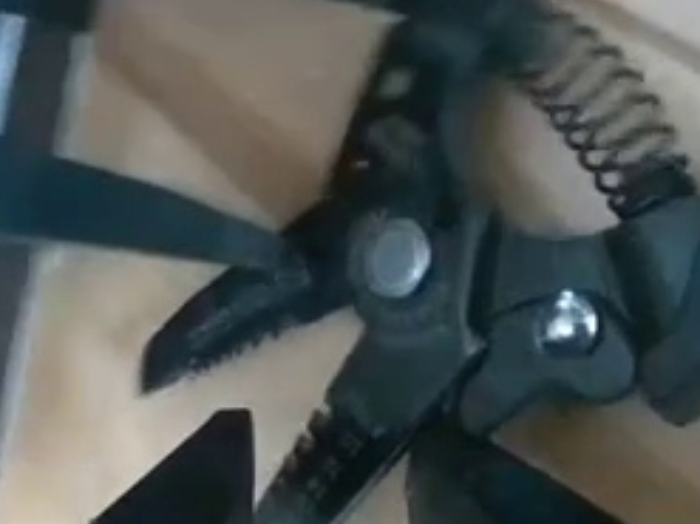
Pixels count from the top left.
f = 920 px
est. distance the surface at [267, 477] to the surface at [571, 205]: 2 inches
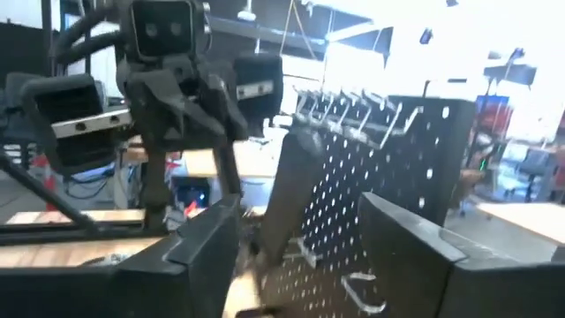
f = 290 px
est. distance the surface at [68, 158] to the surface at [424, 31]: 194 inches
